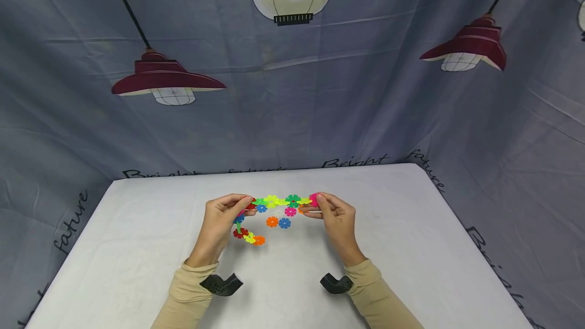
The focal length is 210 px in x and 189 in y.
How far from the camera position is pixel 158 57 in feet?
1.190

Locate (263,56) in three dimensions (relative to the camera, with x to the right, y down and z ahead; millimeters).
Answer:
(-43, -215, 384)

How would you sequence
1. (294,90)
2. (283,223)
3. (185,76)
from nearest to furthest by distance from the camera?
(185,76) < (294,90) < (283,223)

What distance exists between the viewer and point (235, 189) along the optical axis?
2.187 feet

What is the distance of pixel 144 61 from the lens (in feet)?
1.202

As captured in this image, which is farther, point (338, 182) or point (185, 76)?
point (338, 182)

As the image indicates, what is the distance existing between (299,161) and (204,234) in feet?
1.193

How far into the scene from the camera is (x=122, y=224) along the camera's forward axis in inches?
22.54

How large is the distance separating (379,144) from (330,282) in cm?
45.3

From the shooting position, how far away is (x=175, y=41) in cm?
34.3

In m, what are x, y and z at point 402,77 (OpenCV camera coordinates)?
(0.261, -0.221, 0.490)

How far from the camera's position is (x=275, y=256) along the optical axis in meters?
0.520

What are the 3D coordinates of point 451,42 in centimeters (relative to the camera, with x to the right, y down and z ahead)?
(34.3, -28.3, 45.0)

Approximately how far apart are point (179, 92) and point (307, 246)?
477mm

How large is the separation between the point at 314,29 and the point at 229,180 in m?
0.502

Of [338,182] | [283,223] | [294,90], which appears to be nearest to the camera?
[294,90]

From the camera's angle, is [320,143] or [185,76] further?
[320,143]

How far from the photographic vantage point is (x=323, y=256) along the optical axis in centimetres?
52.0

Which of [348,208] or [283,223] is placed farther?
[283,223]

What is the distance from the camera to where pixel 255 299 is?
0.460 meters

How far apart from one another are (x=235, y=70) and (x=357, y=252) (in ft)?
1.450

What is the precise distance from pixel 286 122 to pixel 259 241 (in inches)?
12.20

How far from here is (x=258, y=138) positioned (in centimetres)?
55.4
